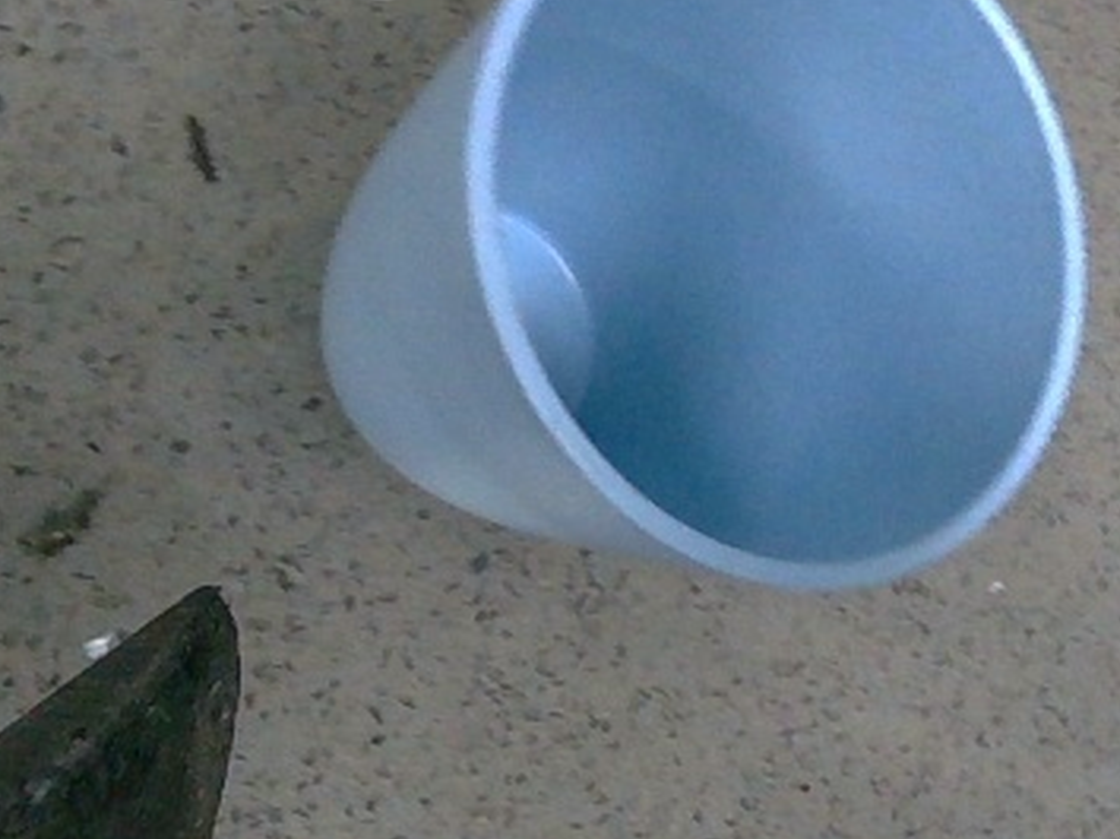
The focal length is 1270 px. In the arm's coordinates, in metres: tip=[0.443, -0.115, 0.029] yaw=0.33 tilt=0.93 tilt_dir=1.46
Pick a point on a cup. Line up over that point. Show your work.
Cup: at (707, 280)
Going straight down, the gripper lands at: (303, 702)
Offset right in the image ≈ 0.046 m
Offset up in the image ≈ 0.068 m
Image right, in the arm's axes = (cos(yaw), sin(yaw)) = (cos(0.33), sin(0.33)) = (0.946, 0.324)
Image up, in the arm's axes = (-sin(yaw), cos(yaw)) = (-0.324, 0.946)
Move = offset right · image right + offset up · image up = 0.046 · (0.946, 0.324) + 0.068 · (-0.324, 0.946) = (0.021, 0.079) m
Target = tip + move = (0.443, -0.115) + (0.021, 0.079) = (0.464, -0.036) m
Length of the move = √(0.021² + 0.079²) = 0.082 m
Lined up to begin with (within 0.02 m)? 0.082 ≥ 0.02, so no
